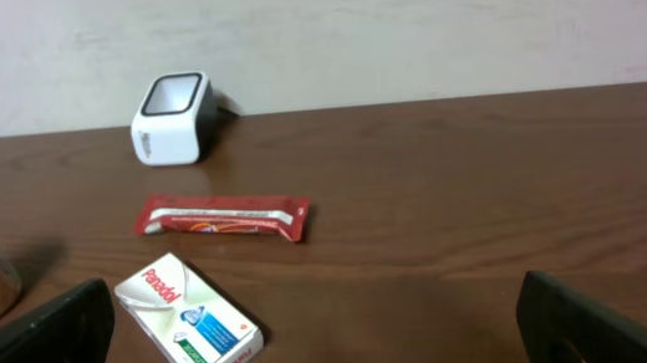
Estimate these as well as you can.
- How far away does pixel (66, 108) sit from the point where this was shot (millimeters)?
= 637
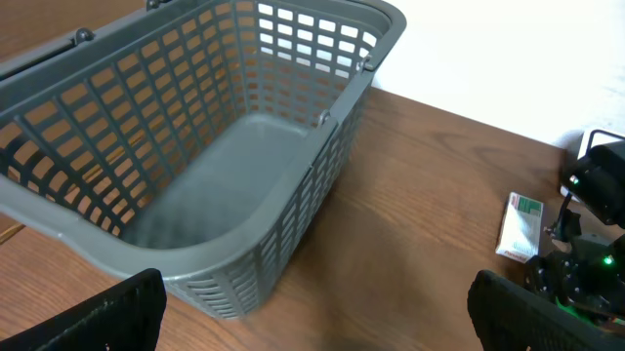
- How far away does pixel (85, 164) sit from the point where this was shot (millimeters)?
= 363
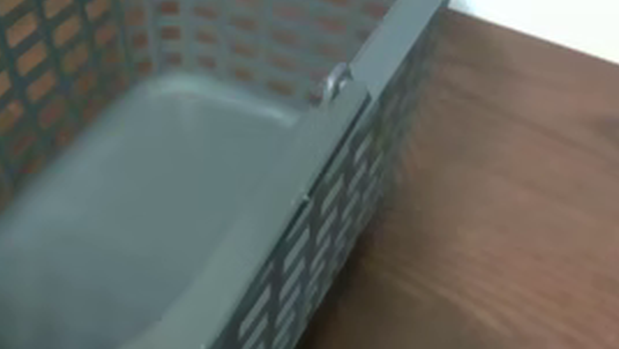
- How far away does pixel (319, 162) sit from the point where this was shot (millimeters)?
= 235
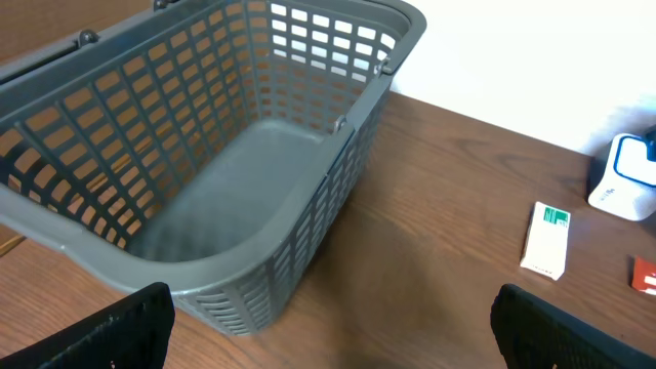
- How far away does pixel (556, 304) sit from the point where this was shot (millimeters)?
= 457
